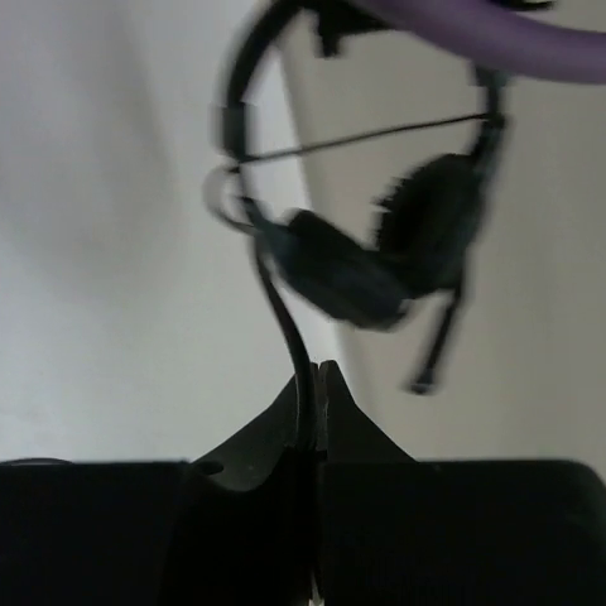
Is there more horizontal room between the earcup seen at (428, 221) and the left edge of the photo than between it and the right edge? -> yes
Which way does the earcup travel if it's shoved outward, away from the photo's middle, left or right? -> right
